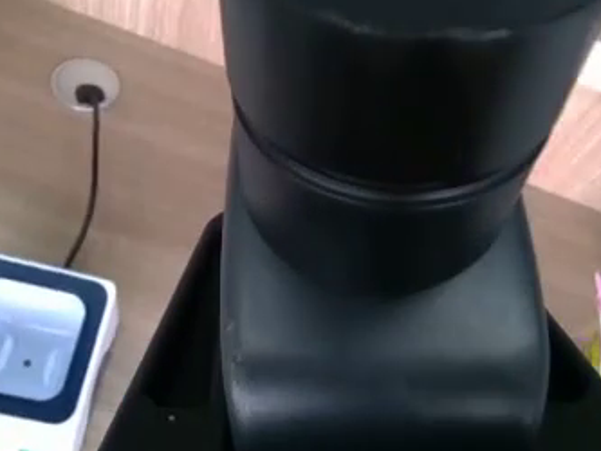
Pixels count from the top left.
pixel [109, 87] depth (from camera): 523 mm
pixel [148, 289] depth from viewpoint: 457 mm
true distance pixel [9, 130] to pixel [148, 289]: 175 mm
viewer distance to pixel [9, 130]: 477 mm
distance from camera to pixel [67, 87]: 511 mm
